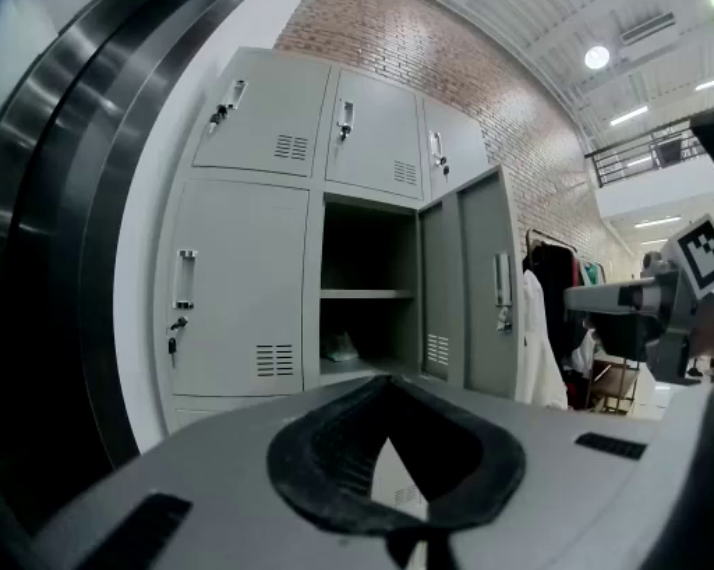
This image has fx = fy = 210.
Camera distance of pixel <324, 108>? 439 mm
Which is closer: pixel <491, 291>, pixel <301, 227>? Pixel <491, 291>
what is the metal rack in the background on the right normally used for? hanging clothes
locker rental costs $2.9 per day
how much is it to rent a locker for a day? it costs $2.9 per day.
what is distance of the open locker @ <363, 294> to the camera 443 mm
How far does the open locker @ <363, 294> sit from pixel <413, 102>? 639 mm
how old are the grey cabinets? i can't tell their age from a photo.
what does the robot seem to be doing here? using a storage locker
